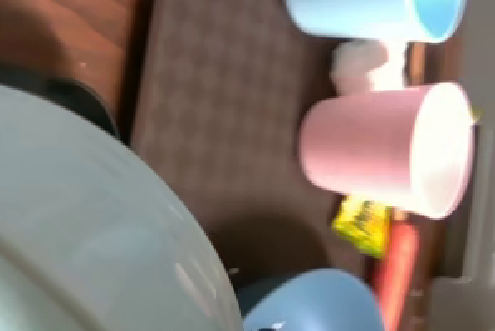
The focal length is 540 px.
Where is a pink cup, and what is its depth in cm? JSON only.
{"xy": [386, 140], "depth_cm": 28.8}
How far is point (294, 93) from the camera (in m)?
0.336
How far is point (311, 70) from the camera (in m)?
0.346
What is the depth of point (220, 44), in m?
0.287
